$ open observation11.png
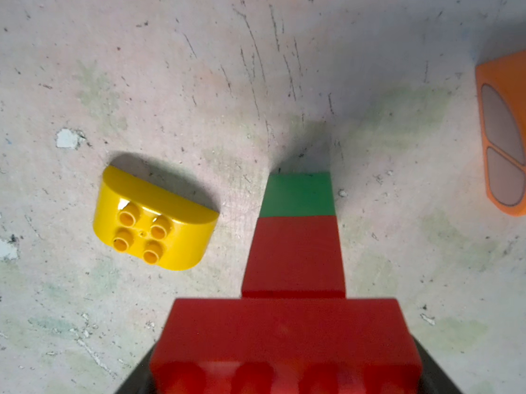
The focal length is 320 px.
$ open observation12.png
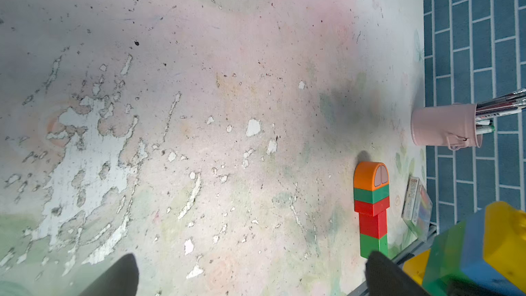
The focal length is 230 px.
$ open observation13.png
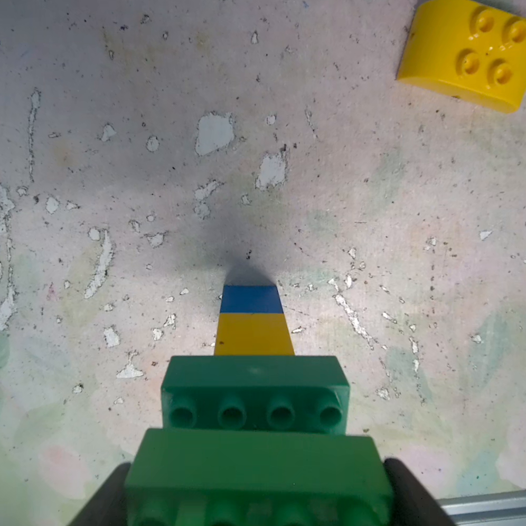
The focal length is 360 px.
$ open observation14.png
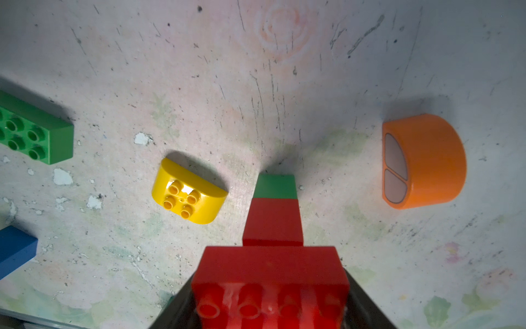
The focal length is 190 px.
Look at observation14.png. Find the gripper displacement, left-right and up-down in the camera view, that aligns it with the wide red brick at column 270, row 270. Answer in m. right by 0.001 / up by 0.026
